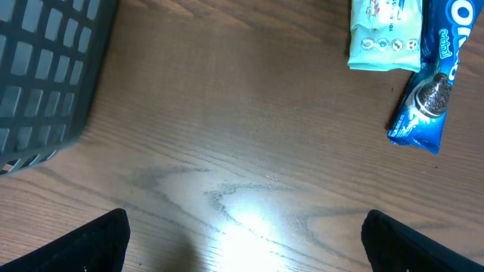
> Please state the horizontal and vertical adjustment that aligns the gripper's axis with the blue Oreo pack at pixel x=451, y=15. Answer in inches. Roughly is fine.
In the gripper frame, pointing the fingers straight at the blue Oreo pack at pixel x=451, y=15 calls for a shift of 8 in right and 3 in up.
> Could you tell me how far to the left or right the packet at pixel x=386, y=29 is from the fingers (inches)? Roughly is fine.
Around 6 in right.
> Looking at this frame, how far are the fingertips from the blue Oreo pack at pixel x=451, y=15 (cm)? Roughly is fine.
The fingertips are 30 cm from the blue Oreo pack at pixel x=451, y=15.
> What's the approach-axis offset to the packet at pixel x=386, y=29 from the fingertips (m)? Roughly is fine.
0.21 m along the approach axis.
